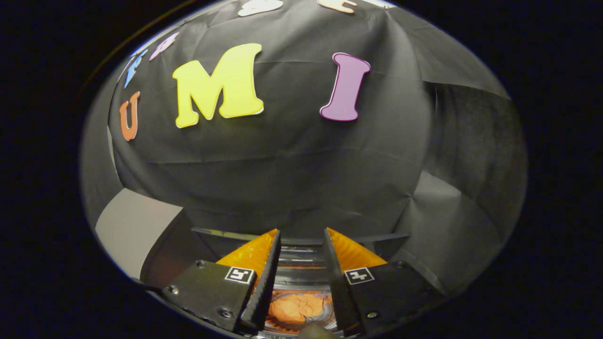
1. What is the depth value of the spot at (x=319, y=210) (millimetres)? Digits only.
681
2. Work out how far the spot at (x=321, y=137) is from the camera's viewpoint. Report lengths in millimetres. Digits only.
506
3. What's farther from the viewpoint: the spot at (x=235, y=125) or the spot at (x=388, y=226)?
spot at (x=388, y=226)
4. Looking at this photo, what's the depth of the spot at (x=346, y=200) (millimetres)? Digits only.
660
